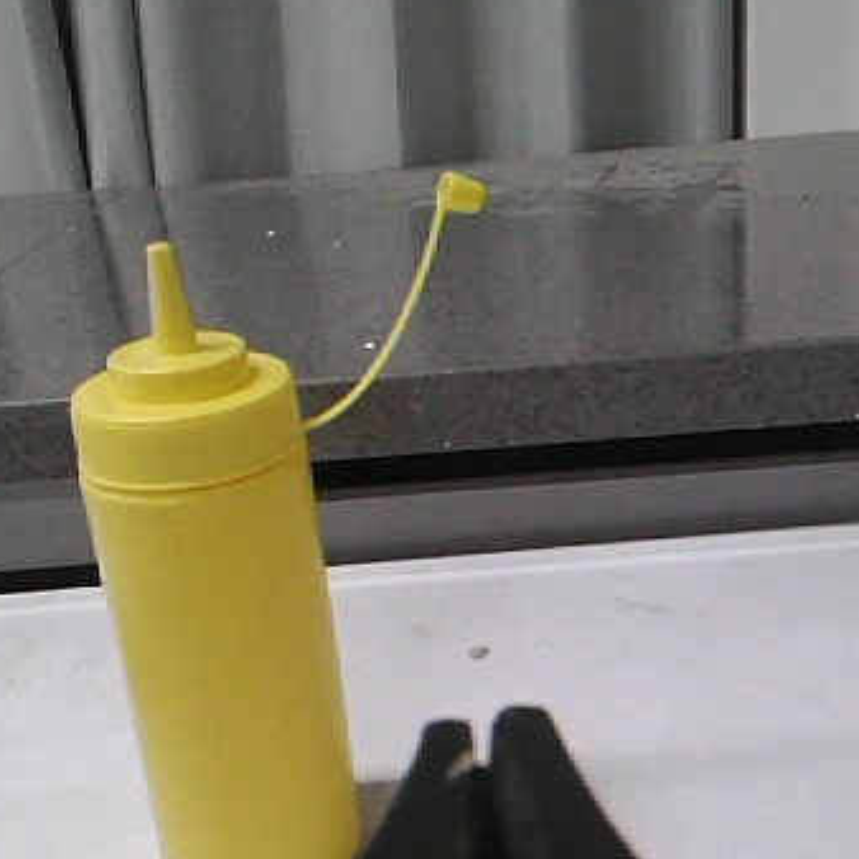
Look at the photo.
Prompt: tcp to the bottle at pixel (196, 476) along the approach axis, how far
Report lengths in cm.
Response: The bottle at pixel (196, 476): 20.6 cm.

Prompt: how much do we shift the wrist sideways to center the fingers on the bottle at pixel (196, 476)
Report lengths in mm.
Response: It's 80 mm to the left.

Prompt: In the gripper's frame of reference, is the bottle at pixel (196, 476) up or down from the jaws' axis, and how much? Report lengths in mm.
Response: Move 46 mm down.

